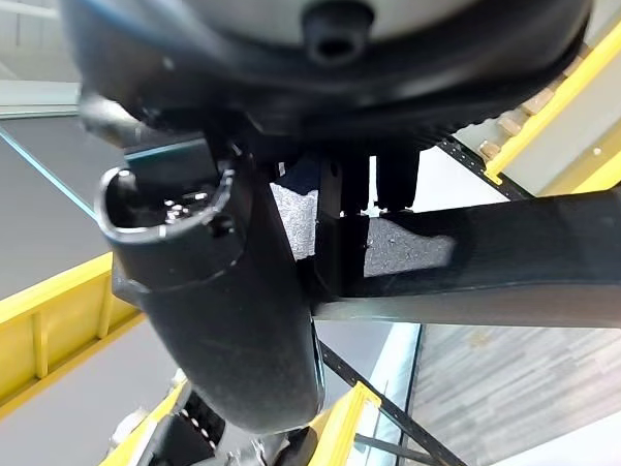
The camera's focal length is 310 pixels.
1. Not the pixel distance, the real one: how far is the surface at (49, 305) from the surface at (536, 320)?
Around 684 mm.
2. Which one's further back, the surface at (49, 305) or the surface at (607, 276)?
The surface at (49, 305).
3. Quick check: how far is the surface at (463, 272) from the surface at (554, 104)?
Around 1565 mm.
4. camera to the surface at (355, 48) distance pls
Around 48 mm.
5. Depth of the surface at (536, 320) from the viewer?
Around 93 mm.
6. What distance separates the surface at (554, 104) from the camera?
Around 1234 mm.
